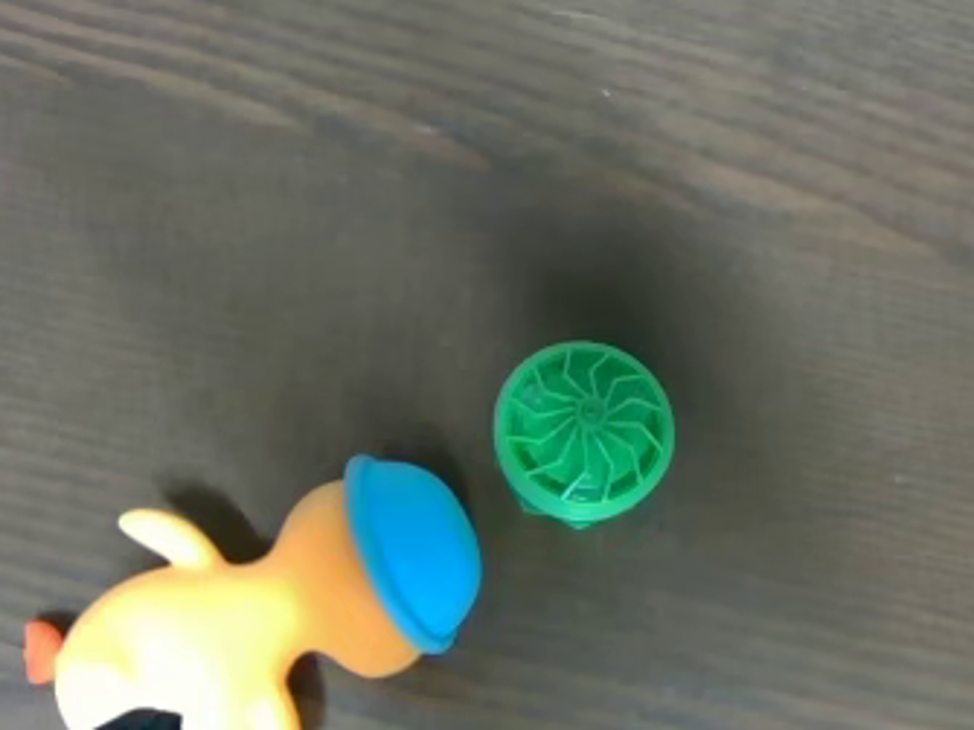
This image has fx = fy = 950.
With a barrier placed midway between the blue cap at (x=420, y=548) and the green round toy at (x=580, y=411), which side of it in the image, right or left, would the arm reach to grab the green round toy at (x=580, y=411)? right
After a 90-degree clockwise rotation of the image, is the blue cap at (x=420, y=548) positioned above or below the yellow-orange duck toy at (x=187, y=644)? below
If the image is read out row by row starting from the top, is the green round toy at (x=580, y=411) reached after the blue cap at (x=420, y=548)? no
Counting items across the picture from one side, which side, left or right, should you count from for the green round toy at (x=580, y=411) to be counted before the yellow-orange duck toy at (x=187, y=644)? right
